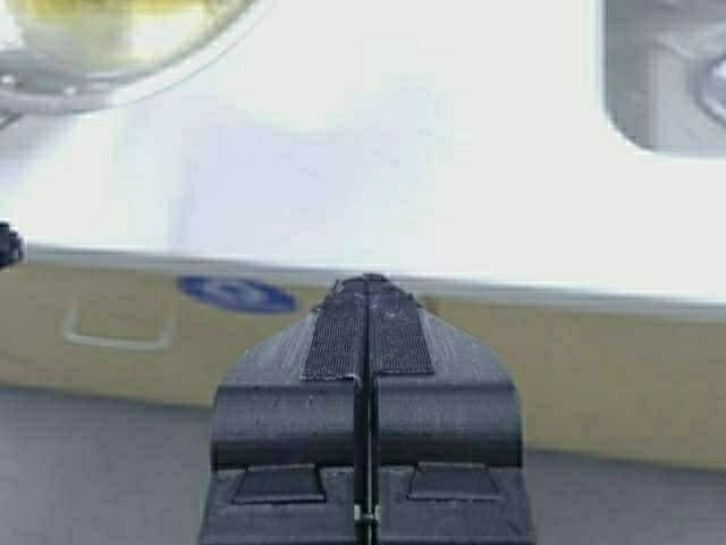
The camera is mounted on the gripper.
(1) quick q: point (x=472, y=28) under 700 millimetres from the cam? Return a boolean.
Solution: true
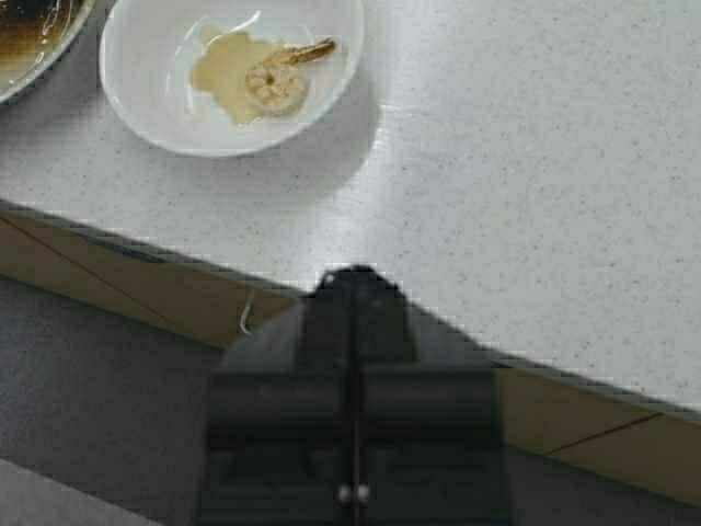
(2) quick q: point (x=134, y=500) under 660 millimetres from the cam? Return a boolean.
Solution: false
